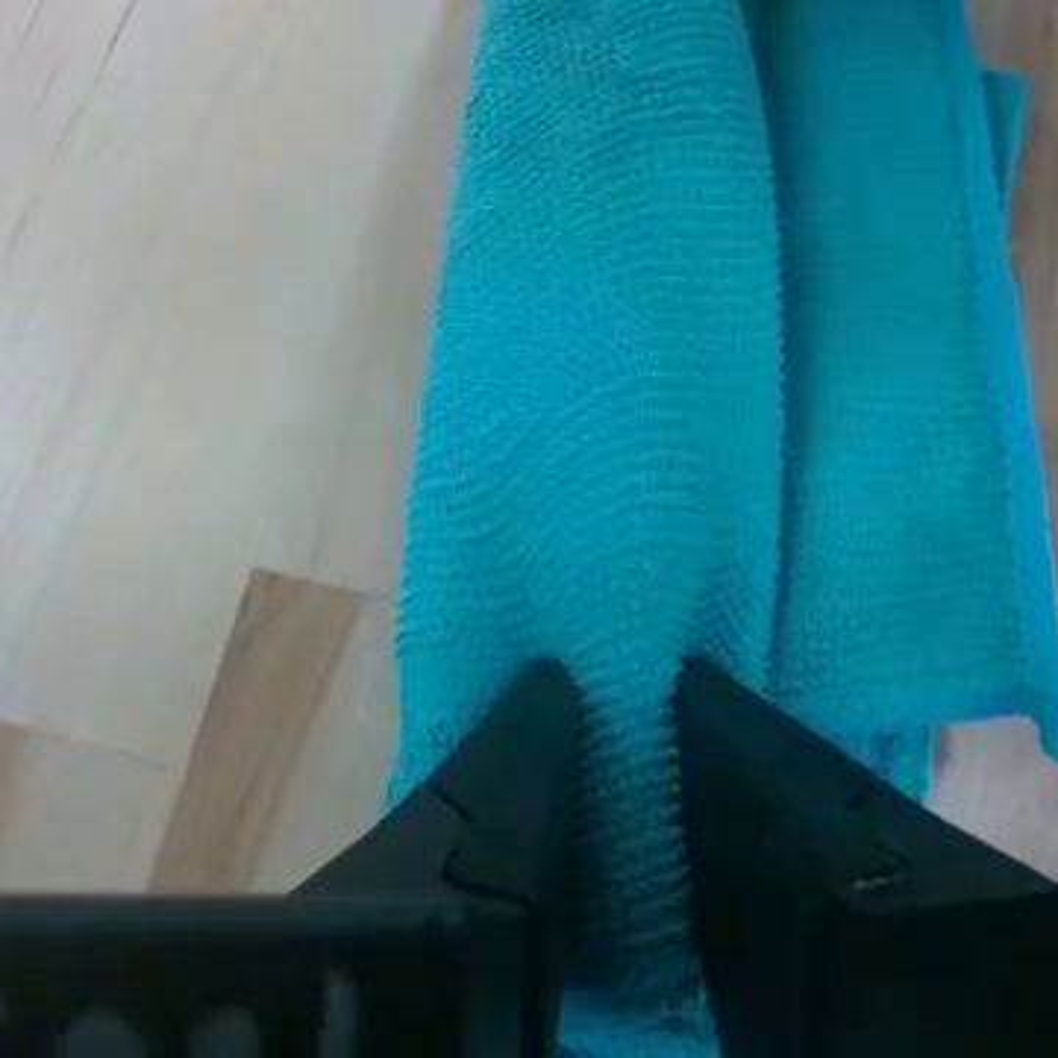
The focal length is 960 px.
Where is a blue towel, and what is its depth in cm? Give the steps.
Position in the image: (730, 483)
Endpoints: (409, 527), (1044, 527)
Size in pixels = 1044 - 409 = 635 px
Actual size ~ 6.8 cm
Distance = focal length * actual size / size in pixels = 960 * 6.8 / 635 = 10.3 cm
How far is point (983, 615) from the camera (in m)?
0.10
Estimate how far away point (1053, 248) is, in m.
0.12
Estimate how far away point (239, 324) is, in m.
0.11
